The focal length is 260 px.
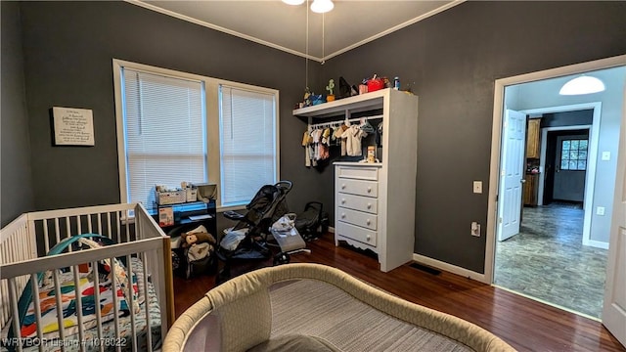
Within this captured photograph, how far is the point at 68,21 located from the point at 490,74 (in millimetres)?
3924

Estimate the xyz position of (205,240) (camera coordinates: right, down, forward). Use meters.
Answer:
(-1.13, 0.68, 2.75)

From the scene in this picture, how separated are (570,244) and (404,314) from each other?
4062mm

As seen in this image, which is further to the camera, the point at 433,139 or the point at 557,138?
the point at 557,138

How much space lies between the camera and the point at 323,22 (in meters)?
3.12

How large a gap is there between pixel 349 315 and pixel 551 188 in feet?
28.7

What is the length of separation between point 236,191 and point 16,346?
246 cm

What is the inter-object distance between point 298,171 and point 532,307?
120 inches

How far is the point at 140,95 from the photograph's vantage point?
108 inches

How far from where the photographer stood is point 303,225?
3830mm

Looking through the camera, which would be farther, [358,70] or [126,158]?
[358,70]

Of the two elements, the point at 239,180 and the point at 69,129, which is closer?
the point at 69,129

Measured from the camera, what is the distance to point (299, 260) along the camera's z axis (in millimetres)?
3115

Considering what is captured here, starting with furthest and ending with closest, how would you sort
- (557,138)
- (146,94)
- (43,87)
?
(557,138) > (146,94) > (43,87)

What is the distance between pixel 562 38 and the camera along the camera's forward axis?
2080 millimetres

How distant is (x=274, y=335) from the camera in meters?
1.33

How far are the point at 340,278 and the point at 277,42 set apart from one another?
334cm

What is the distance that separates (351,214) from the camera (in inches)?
131

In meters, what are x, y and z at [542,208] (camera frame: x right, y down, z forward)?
(5.54, 0.79, 6.29)

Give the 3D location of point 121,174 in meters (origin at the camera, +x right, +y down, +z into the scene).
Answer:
(-1.96, -0.02, 2.66)

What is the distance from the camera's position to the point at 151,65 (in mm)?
2785

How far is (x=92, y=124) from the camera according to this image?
249 centimetres

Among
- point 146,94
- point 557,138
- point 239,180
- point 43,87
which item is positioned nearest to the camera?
point 43,87
